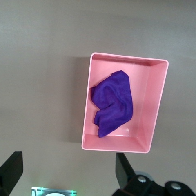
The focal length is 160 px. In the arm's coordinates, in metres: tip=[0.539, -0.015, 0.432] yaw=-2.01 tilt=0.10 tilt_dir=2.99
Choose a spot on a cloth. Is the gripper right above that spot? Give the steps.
Cloth: at (113, 103)
Spot straight below the gripper: (74, 90)
Error right in the image ≈ 0.138 m
Error up in the image ≈ -0.044 m
Image right, in the arm's axes = (cos(yaw), sin(yaw)) = (cos(-2.01), sin(-2.01)) = (-0.425, -0.905)
Image up, in the arm's axes = (-sin(yaw), cos(yaw)) = (0.905, -0.425)
Move = error right · image right + error up · image up = 0.138 · (-0.425, -0.905) + (-0.044) · (0.905, -0.425) = (-0.098, -0.106) m
Target = tip + move = (0.539, -0.015) + (-0.098, -0.106) = (0.441, -0.121) m
Distance to move = √((-0.098)² + (-0.106)²) = 0.144 m
Lined up (within 0.02 m)? 0.144 ≥ 0.02, so no
